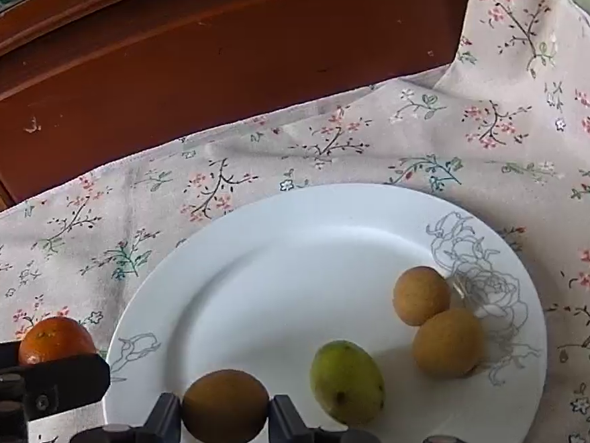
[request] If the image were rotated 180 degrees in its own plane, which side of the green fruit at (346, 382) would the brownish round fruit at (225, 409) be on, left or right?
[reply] right
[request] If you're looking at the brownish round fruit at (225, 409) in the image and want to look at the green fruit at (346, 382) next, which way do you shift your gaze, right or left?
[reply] right
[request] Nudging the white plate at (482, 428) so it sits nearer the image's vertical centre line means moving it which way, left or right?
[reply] left
